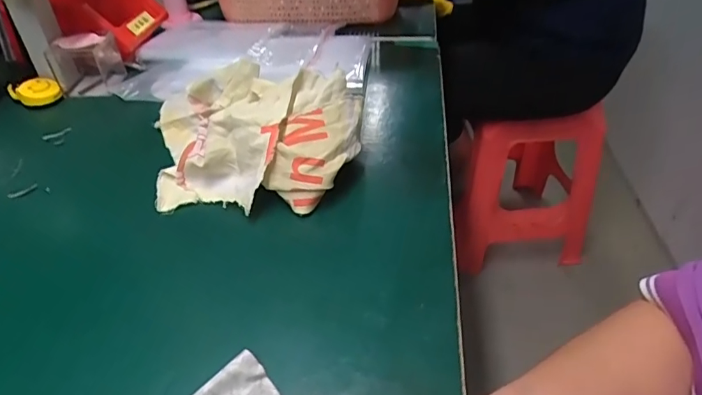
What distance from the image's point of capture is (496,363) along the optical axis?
58.64 inches

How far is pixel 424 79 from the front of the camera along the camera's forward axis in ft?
1.876

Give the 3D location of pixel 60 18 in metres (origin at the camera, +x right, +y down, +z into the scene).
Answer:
(-0.351, -0.216, 0.586)

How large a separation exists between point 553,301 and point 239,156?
1276 millimetres

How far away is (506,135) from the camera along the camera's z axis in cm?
107.6

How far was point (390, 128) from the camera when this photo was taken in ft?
1.584

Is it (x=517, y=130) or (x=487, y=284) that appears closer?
(x=517, y=130)

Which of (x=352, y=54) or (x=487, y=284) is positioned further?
(x=487, y=284)

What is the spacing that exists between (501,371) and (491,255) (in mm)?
465

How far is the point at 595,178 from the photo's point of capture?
47.96 inches

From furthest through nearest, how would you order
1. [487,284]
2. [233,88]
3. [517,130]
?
[487,284], [517,130], [233,88]

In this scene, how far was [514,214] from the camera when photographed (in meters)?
1.191

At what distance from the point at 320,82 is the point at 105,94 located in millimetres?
284

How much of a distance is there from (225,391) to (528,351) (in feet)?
4.660

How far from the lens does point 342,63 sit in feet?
1.940

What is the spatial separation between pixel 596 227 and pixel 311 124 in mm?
1206

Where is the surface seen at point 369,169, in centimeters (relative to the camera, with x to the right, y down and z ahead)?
(1.7, -2.5, 42.9)

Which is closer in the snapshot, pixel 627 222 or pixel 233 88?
pixel 233 88

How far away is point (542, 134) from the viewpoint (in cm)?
110.3

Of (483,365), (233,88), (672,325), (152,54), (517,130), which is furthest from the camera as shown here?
(483,365)

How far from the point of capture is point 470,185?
1.175 m

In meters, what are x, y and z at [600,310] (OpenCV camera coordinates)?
(0.765, 0.348, 1.488)

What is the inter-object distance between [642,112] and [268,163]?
1.129 metres
